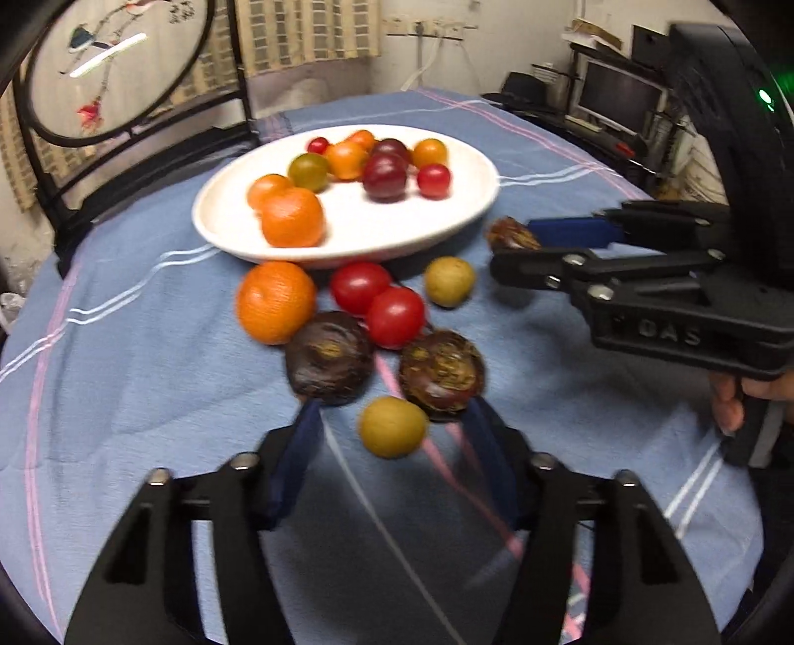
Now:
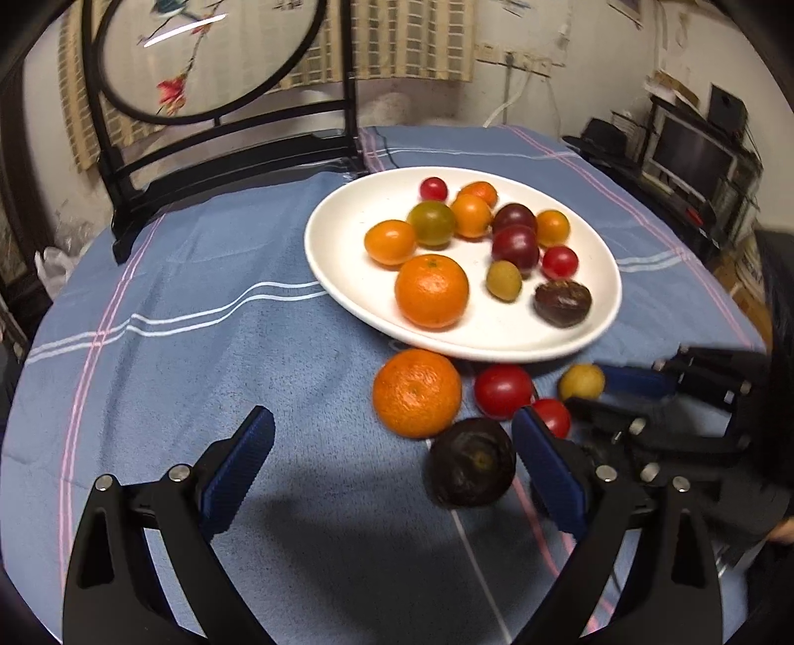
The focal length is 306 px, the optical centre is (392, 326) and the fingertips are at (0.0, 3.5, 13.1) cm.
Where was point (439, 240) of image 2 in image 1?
[317, 185]
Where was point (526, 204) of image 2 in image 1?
[401, 139]
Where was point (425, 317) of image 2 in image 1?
[283, 241]
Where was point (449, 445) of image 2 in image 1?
[297, 340]
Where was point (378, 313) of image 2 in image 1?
[253, 249]
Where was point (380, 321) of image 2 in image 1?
[252, 254]
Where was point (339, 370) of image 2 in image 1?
[223, 304]
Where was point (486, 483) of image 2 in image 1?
[336, 368]
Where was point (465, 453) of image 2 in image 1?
[312, 344]
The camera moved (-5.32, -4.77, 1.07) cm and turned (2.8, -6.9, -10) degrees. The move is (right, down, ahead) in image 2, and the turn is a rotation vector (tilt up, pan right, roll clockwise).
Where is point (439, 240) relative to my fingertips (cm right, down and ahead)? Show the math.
In image 1: (317, 185)
Lens distortion: too large to triangulate
Depth ≈ 23.3 cm
Right of the camera ≈ 3.7 cm
Down from the camera ≈ -6.8 cm
Offset = (right, down, depth) − fingertips = (3.7, -6.8, 23.3) − (0.0, 3.5, 13.1) = (3.7, -10.3, 10.2) cm
Between the fingers? no
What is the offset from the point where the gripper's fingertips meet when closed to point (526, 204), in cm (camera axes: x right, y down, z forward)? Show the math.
In image 1: (401, 139)
Lens distortion: too large to triangulate
Depth ≈ 28.4 cm
Right of the camera ≈ 14.2 cm
Down from the camera ≈ -13.0 cm
Offset = (right, down, depth) − fingertips = (14.2, -13.0, 28.4) − (0.0, 3.5, 13.1) = (14.2, -16.5, 15.3) cm
Between the fingers? no
